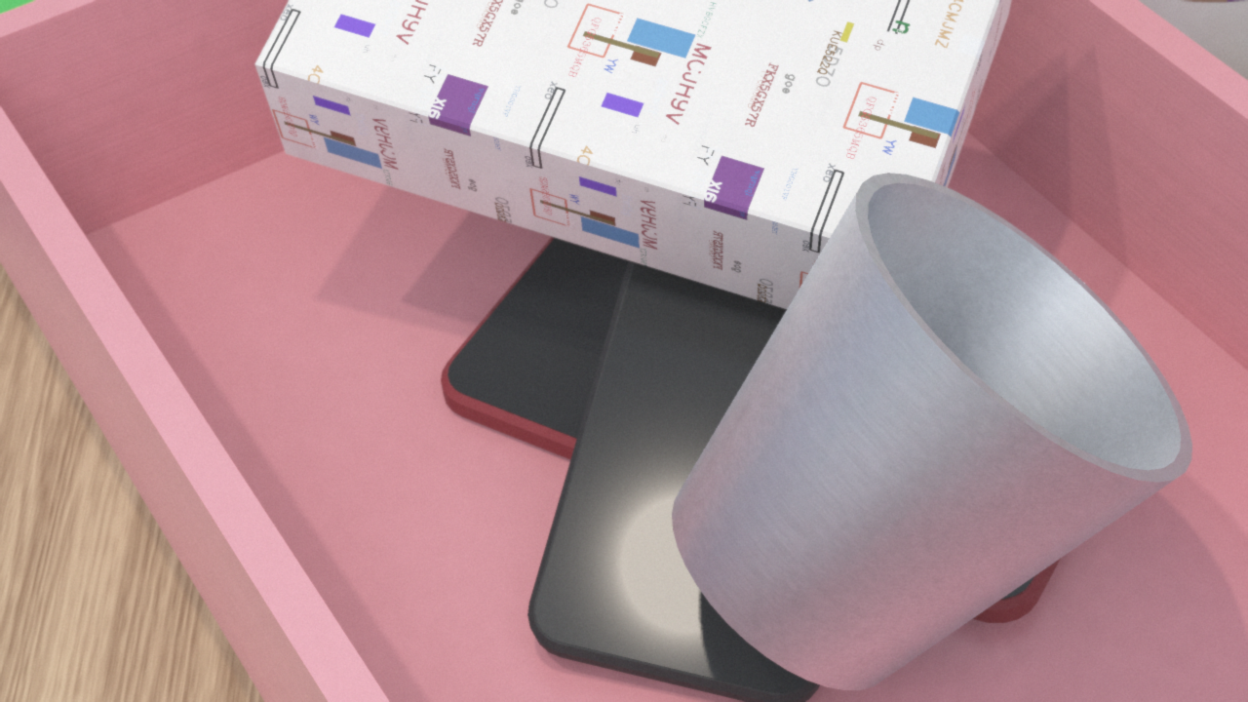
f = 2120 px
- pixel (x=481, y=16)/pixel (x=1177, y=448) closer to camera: Pixel (x=1177, y=448)
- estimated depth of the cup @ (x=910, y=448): 39.1 cm
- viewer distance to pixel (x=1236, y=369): 53.4 cm
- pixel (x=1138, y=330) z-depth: 54.6 cm
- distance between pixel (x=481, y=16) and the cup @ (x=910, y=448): 16.0 cm
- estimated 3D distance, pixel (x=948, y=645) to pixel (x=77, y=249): 21.9 cm
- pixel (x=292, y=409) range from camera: 54.5 cm
